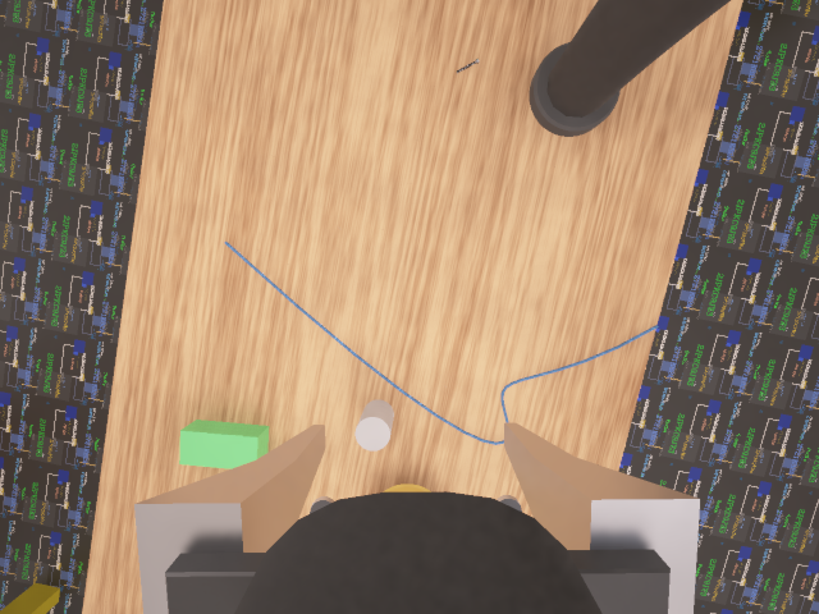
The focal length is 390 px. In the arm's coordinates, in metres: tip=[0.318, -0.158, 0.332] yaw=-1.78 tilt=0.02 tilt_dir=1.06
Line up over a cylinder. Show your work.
Cylinder: at (375, 425)
Spot straight below the gripper: (418, 327)
Gap right in the picture ≈ -0.045 m
Gap up in the picture ≈ -0.094 m
Picture right, in the arm's axes = (cos(yaw), sin(yaw)) = (cos(-1.78), sin(-1.78)) = (-0.208, -0.978)
Picture up, in the arm's axes = (-sin(yaw), cos(yaw)) = (0.978, -0.208)
Move = gap right * picture right + gap up * picture up = -0.045 * (-0.208, -0.978) + (-0.094) * (0.978, -0.208) = (-0.083, 0.064) m
Target = tip + move = (0.318, -0.158) + (-0.083, 0.064) = (0.235, -0.094) m
Distance to move = sqrt((-0.083)^2 + 0.064^2) = 0.105 m
Lined up before moving (within 0.02 m)? 0.105 >= 0.02, so no
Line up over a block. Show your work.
Block: at (222, 444)
Spot straight below the gripper: (418, 327)
Gap right in the picture ≈ -0.221 m
Gap up in the picture ≈ -0.126 m
Picture right, in the arm's axes = (cos(yaw), sin(yaw)) = (cos(-1.78), sin(-1.78)) = (-0.208, -0.978)
Picture up, in the arm's axes = (-sin(yaw), cos(yaw)) = (0.978, -0.208)
Move = gap right * picture right + gap up * picture up = -0.221 * (-0.208, -0.978) + (-0.126) * (0.978, -0.208) = (-0.077, 0.242) m
Target = tip + move = (0.318, -0.158) + (-0.077, 0.242) = (0.241, 0.084) m
Distance to move = sqrt((-0.077)^2 + 0.242^2) = 0.254 m
Lined up before moving (within 0.02 m)? 0.254 >= 0.02, so no
